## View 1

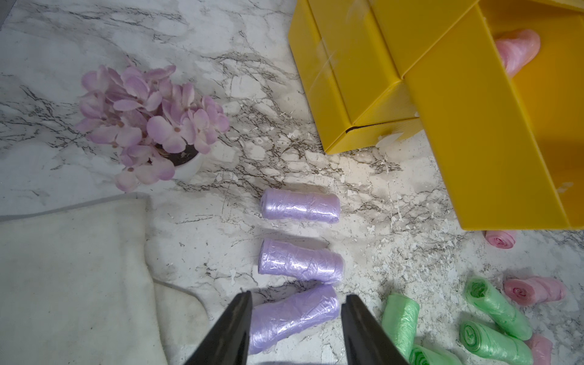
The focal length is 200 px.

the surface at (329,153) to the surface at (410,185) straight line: 15.8 cm
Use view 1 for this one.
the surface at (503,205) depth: 13.8 cm
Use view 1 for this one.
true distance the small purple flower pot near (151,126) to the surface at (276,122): 18.1 cm
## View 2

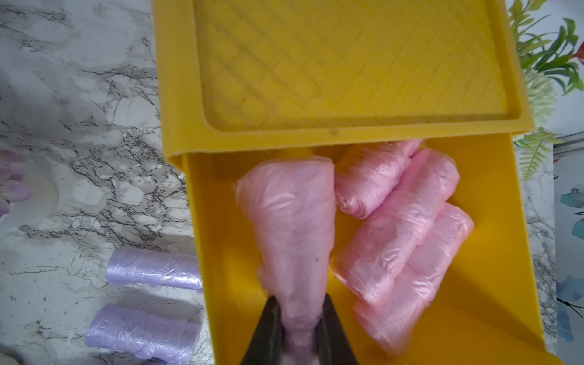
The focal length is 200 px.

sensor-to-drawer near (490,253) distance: 14.3 cm
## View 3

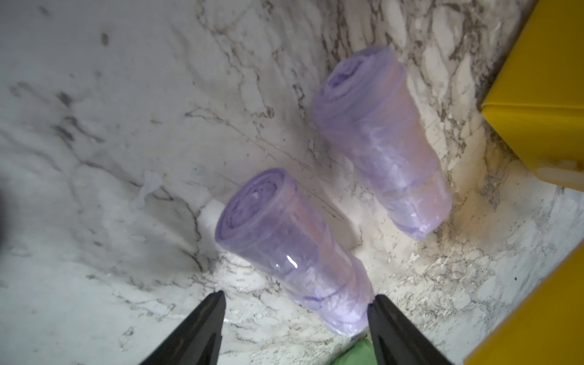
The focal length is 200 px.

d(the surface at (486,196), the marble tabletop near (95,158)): 28.6 cm
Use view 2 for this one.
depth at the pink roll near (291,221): 7.4 cm
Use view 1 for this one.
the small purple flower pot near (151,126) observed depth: 14.8 cm
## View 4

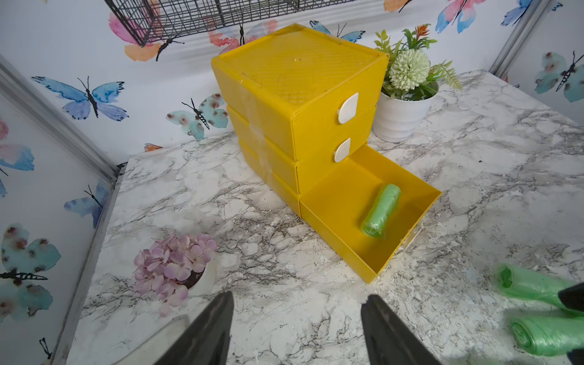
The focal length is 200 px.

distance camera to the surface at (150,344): 29.4 cm
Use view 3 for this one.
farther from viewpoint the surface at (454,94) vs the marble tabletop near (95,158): the surface at (454,94)
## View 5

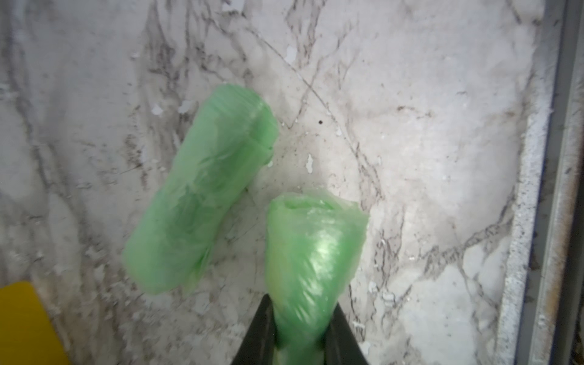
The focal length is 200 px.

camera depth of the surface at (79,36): 13.6 cm
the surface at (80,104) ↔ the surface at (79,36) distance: 4.1 cm
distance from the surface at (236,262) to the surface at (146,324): 8.7 cm
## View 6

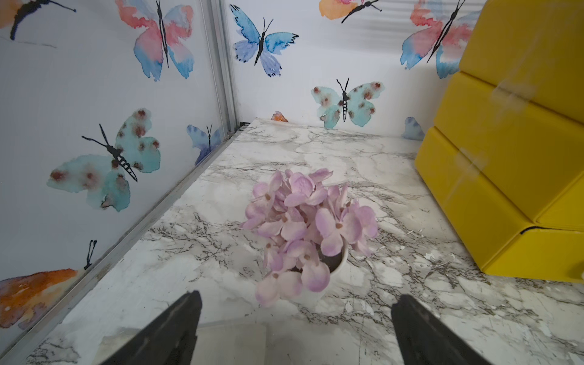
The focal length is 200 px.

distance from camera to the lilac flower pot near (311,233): 12.8 cm
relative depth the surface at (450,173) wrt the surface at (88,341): 9.4 cm
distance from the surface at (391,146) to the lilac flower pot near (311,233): 37.7 cm
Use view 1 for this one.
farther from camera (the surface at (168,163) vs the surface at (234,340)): the surface at (168,163)
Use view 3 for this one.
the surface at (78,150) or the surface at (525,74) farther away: the surface at (525,74)
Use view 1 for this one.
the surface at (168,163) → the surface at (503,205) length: 24.7 cm
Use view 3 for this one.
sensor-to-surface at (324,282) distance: 9.2 cm
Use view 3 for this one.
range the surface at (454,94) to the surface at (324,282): 13.6 cm
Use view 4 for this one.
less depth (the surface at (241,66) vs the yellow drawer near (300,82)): the yellow drawer near (300,82)
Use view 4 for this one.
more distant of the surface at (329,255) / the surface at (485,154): the surface at (485,154)
